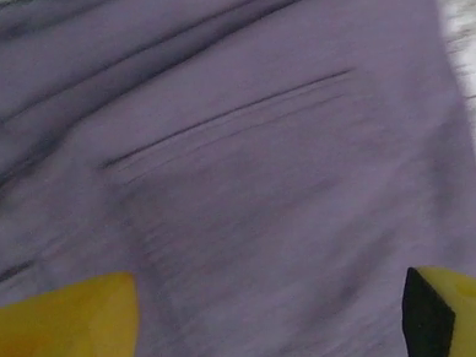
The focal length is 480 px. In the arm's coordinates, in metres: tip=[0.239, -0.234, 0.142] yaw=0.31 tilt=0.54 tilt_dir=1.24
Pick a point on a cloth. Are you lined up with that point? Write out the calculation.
Cloth: pixel (236, 167)
Where the gripper would land: (187, 201)
Error right in the image ≈ 0.020 m
Error up in the image ≈ 0.013 m
Image right, in the arm's axes = (cos(yaw), sin(yaw)) = (cos(0.31), sin(0.31)) = (0.952, 0.305)
Image up, in the arm's axes = (-sin(yaw), cos(yaw)) = (-0.305, 0.952)
Move = error right × image right + error up × image up = 0.020 × (0.952, 0.305) + 0.013 × (-0.305, 0.952) = (0.015, 0.018) m
Goal = tip + move = (0.239, -0.234) + (0.015, 0.018) = (0.254, -0.216) m
Distance to move = √(0.015² + 0.018²) = 0.023 m
Lined up (within 0.02 m)? 0.023 ≥ 0.02, so no
